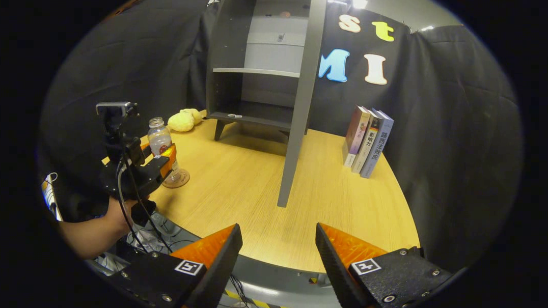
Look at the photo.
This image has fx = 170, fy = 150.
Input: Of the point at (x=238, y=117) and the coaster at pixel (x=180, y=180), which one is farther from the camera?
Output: the point at (x=238, y=117)
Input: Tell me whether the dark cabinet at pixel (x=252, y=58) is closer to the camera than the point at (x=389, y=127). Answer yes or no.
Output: no
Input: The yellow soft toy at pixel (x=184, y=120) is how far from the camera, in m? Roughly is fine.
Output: 0.60 m
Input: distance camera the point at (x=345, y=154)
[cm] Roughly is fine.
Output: 59 cm
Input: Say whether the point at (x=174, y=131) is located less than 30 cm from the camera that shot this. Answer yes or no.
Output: no
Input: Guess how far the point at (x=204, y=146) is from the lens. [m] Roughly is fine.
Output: 0.57 m
